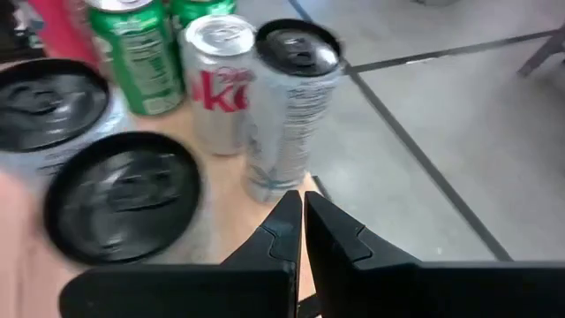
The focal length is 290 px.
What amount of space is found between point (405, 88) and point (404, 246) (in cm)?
113.6

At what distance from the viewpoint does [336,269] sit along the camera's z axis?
0.067 meters

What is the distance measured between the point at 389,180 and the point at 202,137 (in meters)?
1.401

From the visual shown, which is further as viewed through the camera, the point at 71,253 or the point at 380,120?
the point at 380,120

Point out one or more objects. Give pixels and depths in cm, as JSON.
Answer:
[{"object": "slim cans", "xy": [296, 106], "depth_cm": 16.5}]

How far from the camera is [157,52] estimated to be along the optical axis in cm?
25.6

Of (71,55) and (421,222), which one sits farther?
(421,222)

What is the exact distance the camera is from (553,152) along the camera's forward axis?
174.8 centimetres

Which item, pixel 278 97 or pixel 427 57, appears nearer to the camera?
pixel 278 97

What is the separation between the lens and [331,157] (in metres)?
1.558

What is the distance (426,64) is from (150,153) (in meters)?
2.456

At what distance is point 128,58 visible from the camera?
24.7 cm

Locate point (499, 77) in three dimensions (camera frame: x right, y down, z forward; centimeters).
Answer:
(165.6, -60.4, 215.1)

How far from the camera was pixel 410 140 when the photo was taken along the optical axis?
1.687m

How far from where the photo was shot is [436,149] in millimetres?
1671

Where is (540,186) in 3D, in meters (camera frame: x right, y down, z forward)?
(1.453, 0.166, 1.587)

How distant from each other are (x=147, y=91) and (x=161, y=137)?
0.192 metres

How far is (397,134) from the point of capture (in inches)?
67.30
